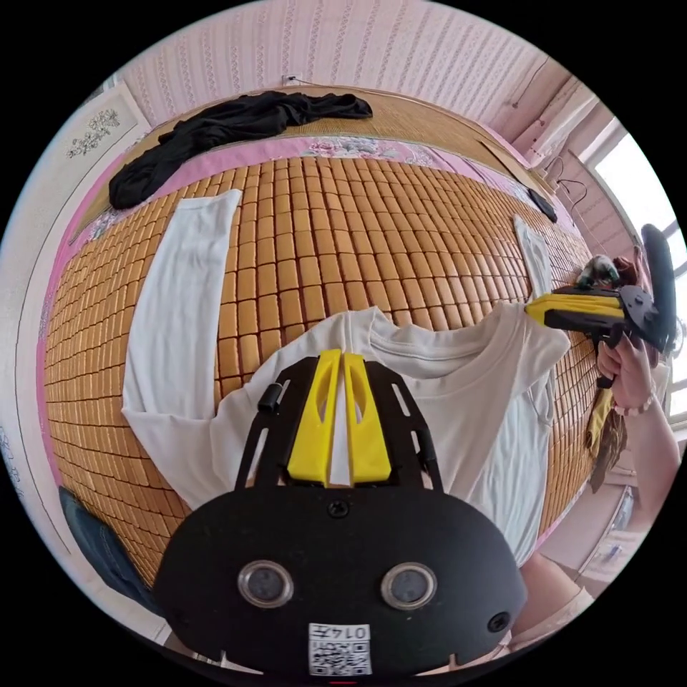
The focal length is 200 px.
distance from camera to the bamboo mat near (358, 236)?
25.1 cm.
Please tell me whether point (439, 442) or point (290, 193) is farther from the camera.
Point (290, 193).
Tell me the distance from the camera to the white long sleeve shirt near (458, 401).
22.2 cm.
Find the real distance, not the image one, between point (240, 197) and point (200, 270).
14.0 cm.
